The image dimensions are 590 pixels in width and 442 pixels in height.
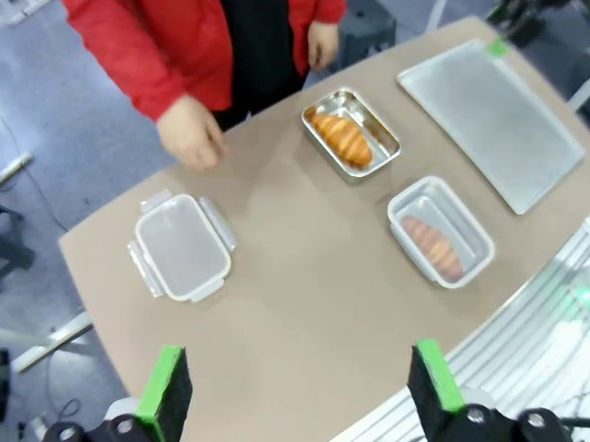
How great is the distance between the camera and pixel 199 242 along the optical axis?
2.329 feet

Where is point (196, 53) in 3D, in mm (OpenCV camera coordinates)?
(-179, -306, 669)

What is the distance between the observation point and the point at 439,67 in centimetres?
87.2

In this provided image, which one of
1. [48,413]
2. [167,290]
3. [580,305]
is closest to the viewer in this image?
[167,290]

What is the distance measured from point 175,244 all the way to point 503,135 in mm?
733

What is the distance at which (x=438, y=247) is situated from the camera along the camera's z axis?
670 millimetres

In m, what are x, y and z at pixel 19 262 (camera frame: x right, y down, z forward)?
(-1.287, 0.175, 1.548)

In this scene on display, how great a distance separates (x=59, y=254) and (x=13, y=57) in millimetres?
1661

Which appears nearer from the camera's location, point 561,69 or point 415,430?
point 415,430

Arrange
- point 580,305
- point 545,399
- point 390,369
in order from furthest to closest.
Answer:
1. point 580,305
2. point 545,399
3. point 390,369

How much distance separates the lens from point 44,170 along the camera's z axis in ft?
5.896

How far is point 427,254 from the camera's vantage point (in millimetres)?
668

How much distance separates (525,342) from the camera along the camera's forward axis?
76.7 centimetres

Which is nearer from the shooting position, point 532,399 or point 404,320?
point 404,320

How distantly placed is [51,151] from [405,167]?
73.98 inches

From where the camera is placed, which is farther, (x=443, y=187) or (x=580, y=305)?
(x=580, y=305)

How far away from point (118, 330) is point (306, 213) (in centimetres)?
40.7

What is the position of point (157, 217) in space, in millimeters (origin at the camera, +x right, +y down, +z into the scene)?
(-260, -9, 729)

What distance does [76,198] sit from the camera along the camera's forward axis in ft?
5.709

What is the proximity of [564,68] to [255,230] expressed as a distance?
2.493 m

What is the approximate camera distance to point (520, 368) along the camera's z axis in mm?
747

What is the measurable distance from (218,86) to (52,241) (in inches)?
54.41

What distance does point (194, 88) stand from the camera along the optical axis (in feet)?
2.498
